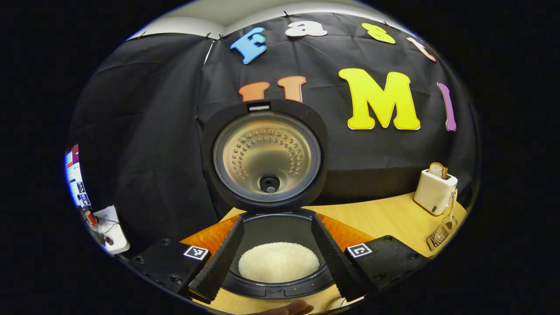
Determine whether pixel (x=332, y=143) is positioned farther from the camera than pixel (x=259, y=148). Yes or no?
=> yes
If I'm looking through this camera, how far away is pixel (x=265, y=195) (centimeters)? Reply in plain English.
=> I'd estimate 25.5 centimeters.
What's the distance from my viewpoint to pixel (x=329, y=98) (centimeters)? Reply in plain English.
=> 44.8 centimeters, roughly.
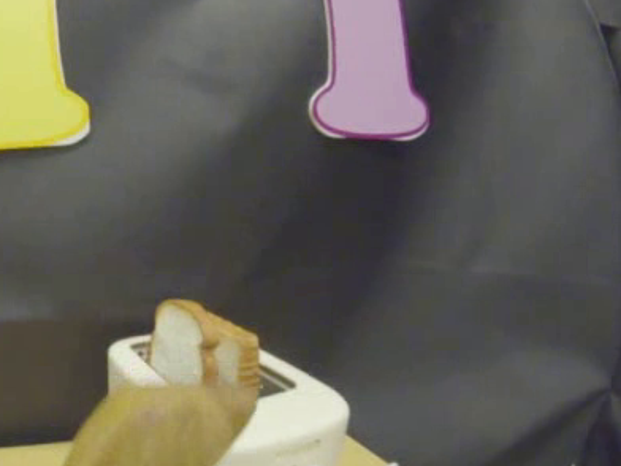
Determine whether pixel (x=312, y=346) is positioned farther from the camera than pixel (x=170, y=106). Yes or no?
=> yes
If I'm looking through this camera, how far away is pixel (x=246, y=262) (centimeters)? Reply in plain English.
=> I'd estimate 51.3 centimeters.
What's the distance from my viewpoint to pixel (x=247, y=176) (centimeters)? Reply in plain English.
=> 50.1 centimeters, roughly.
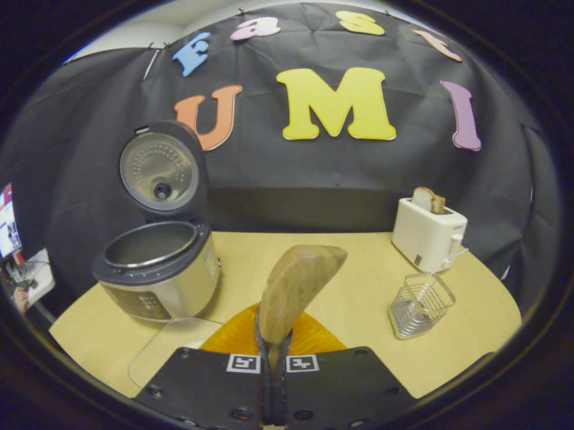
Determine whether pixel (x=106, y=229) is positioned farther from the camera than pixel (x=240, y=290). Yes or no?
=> yes
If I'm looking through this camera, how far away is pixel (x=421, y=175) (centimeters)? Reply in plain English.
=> I'd estimate 52.3 centimeters.
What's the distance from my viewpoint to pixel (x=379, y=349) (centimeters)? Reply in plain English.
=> 21.9 centimeters, roughly.
